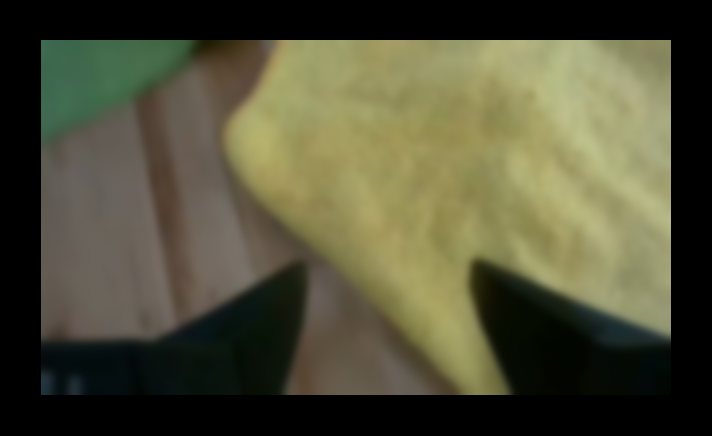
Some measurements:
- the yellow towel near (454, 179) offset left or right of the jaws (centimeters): right 3.6
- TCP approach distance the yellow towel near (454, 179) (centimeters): 5.5
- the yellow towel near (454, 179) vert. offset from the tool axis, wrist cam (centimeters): up 2.0
